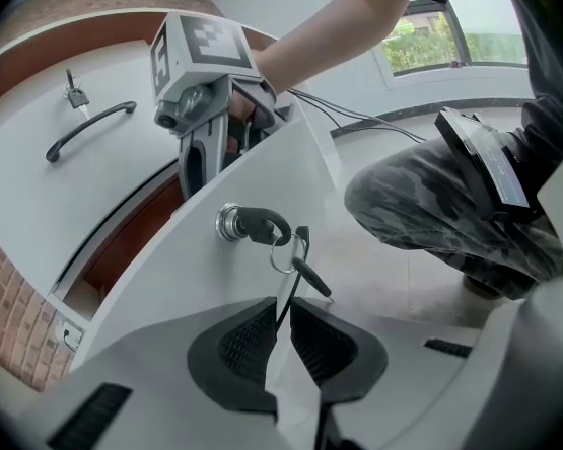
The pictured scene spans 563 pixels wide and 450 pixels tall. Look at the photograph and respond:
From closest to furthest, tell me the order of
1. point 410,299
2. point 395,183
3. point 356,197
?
point 395,183 < point 356,197 < point 410,299

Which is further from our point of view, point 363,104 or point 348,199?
point 363,104

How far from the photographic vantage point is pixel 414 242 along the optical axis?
0.614 ft

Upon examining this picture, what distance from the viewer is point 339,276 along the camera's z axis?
1.515ft

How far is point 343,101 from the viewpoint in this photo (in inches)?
48.50

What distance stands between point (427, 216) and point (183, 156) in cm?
29.0

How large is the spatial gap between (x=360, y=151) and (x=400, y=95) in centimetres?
83.6

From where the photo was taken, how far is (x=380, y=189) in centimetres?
20.3

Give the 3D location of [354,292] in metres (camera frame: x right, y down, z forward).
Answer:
(0.210, 0.197, 0.401)

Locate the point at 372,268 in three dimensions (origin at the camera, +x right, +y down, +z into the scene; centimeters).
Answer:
(27.8, 13.3, 42.0)

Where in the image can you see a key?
[259,225]

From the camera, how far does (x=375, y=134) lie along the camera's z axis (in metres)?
1.113

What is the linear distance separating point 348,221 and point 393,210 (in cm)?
42.4

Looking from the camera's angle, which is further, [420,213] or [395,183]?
[395,183]

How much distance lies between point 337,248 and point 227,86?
54.8cm

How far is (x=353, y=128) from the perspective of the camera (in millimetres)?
1379

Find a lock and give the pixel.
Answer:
[228,223]

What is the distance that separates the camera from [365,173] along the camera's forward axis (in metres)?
0.236

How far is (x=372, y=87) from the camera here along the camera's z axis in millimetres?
1013
